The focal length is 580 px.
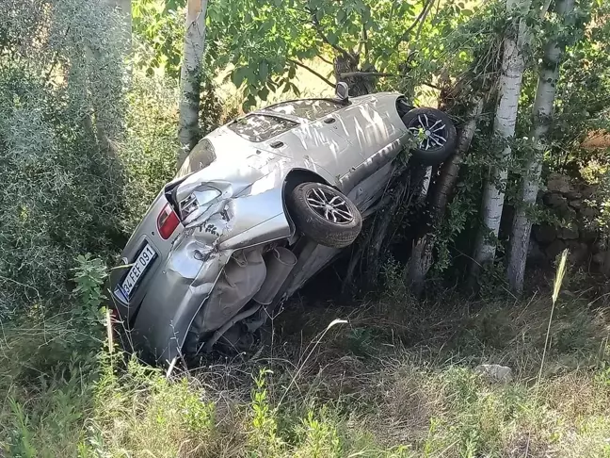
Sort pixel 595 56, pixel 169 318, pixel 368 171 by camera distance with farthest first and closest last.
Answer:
pixel 595 56
pixel 368 171
pixel 169 318

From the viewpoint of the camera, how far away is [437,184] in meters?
5.25

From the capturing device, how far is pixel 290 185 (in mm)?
3910

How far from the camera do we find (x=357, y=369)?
387 cm

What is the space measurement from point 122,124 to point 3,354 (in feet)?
6.80

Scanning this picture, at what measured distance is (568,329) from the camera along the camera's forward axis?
14.5ft

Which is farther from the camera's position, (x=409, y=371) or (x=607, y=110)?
(x=607, y=110)

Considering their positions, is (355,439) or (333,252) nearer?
(355,439)

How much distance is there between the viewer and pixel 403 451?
297 cm

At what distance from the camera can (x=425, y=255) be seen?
5215 mm

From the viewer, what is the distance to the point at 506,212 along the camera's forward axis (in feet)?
18.5

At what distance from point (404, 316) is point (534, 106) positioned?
2.20 metres

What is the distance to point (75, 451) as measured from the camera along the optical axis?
9.20 feet

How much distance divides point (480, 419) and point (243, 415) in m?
1.31

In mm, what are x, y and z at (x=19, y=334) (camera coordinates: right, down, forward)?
(-1812, 666, 3670)

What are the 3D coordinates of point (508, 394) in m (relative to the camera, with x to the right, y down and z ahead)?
(1.19, 0.96, 3.38)

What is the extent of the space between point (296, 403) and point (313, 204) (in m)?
1.24

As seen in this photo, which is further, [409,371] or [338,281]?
[338,281]

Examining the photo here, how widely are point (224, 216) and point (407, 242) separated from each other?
2.32 m

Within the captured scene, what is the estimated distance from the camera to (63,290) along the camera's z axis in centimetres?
409

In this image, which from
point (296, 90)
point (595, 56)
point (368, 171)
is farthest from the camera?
point (296, 90)

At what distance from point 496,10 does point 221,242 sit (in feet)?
9.49

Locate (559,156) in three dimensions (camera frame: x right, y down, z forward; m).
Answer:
(2.48, -0.70, 5.63)
